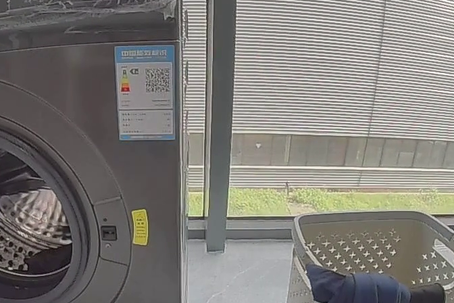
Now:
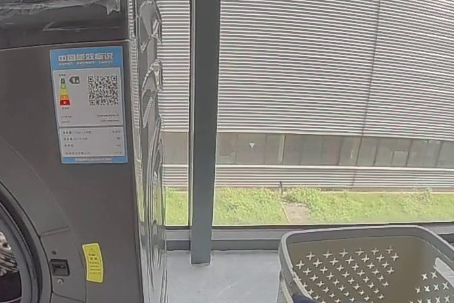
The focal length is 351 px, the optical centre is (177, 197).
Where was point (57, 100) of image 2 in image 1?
[118, 87]
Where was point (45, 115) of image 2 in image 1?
[107, 99]
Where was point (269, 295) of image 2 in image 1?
[281, 279]
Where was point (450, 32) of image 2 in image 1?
[450, 33]
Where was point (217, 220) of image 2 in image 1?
[231, 213]
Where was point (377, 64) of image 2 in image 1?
[382, 63]
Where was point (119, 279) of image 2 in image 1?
[161, 244]
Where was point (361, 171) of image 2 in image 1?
[366, 164]
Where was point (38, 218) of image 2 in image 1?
[93, 189]
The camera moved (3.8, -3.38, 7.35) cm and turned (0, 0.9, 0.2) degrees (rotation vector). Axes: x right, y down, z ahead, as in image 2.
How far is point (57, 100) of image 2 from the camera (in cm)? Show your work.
Match in image 1: (118, 87)
Lens distortion: too large to triangulate
Estimated depth: about 30.9 cm
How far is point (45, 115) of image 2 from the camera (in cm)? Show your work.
Match in image 1: (107, 99)
Lens distortion: too large to triangulate
Estimated depth: about 31.6 cm
